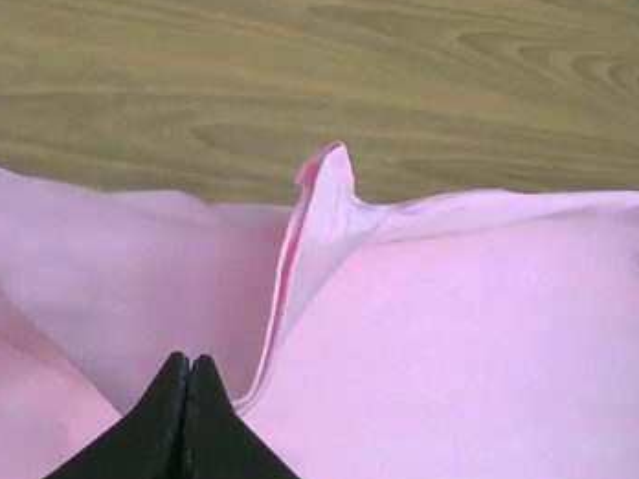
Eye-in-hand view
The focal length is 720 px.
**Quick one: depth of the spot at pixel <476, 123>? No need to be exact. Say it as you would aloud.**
four hundred nine millimetres

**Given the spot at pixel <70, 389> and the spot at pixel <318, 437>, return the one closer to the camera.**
the spot at pixel <70, 389>

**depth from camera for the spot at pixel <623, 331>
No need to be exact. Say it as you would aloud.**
four hundred forty-nine millimetres

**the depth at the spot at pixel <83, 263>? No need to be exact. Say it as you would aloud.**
two hundred fifty-five millimetres

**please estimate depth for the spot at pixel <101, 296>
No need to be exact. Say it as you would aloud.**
two hundred fifty-eight millimetres

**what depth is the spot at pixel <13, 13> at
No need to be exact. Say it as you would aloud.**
two hundred seventy-one millimetres

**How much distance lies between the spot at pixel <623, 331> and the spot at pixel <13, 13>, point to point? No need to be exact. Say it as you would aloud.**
three hundred seventy-five millimetres

